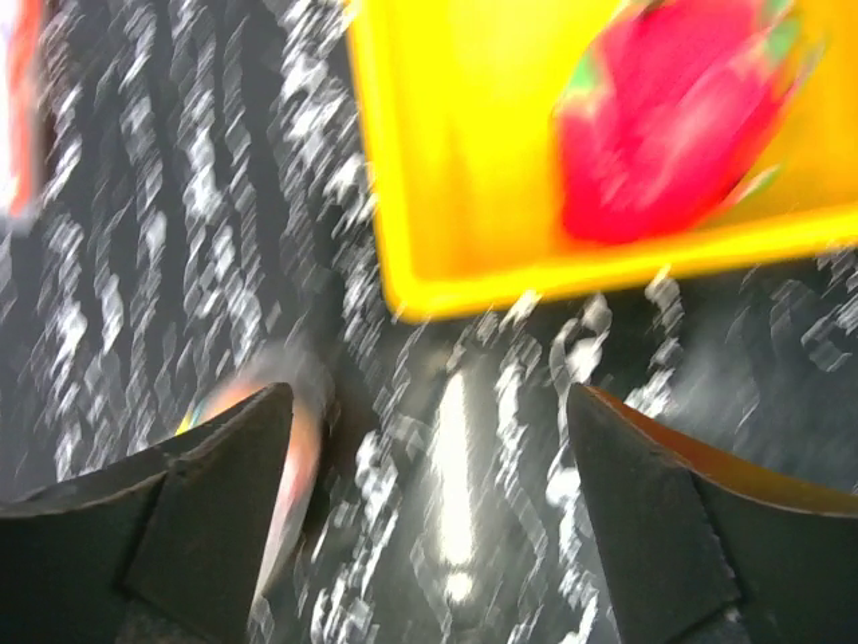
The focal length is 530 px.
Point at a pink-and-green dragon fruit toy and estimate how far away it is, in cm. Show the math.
Pixel: (675, 101)
Endpoints: (557, 122), (779, 122)
Span in pixels = 779 - 557 = 222 px
Physical span ≈ 9.1 cm
Distance = focal length * physical span / span in pixels = 530 * 9.1 / 222 = 21.7 cm
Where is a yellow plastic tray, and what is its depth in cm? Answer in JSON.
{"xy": [460, 79], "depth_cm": 32.5}
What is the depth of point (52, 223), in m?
0.464
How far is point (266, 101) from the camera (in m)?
0.381
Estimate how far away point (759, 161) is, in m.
0.271
